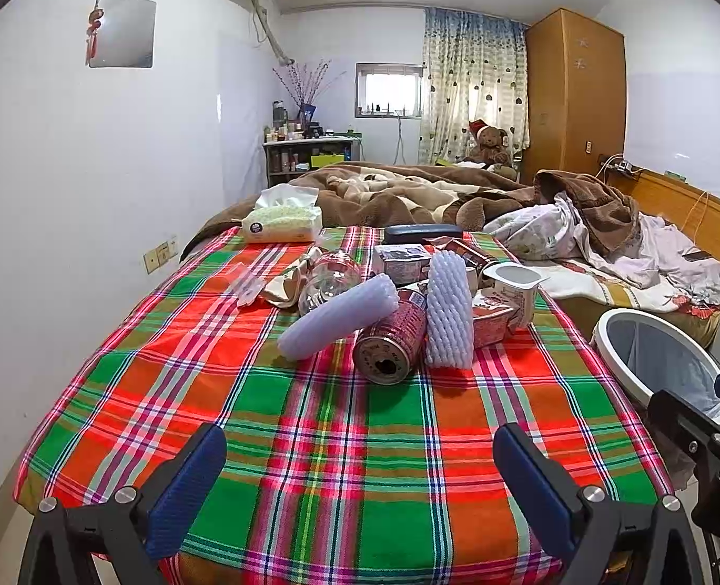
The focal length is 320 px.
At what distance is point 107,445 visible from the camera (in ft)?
0.58

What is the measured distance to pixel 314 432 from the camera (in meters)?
0.21

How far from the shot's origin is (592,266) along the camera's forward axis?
83.4cm

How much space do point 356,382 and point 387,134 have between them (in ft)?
9.02

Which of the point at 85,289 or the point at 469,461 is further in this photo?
the point at 85,289

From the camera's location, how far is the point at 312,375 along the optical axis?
0.27 m

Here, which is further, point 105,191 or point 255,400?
point 105,191

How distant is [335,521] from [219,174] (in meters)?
1.98

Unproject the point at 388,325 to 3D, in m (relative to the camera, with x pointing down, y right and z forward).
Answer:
(0.026, 0.022, 0.247)

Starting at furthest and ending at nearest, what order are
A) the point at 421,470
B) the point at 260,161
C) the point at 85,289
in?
the point at 260,161 → the point at 85,289 → the point at 421,470

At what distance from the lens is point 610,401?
0.22 metres

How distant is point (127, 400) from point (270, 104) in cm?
267.4

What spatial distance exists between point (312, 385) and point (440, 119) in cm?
273.2

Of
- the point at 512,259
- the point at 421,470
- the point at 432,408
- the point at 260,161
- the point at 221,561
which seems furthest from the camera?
the point at 260,161

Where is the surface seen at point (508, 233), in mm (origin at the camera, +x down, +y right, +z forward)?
(-159, 379, 763)

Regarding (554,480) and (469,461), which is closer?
(554,480)

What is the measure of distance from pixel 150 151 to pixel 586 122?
2547 mm

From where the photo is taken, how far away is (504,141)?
7.692ft

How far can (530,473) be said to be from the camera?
73 millimetres

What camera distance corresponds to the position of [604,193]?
93.4 centimetres

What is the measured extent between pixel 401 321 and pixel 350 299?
0.04 metres

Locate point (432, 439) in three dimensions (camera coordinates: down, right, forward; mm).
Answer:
(101, 51, 205)

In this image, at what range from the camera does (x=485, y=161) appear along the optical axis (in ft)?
7.93
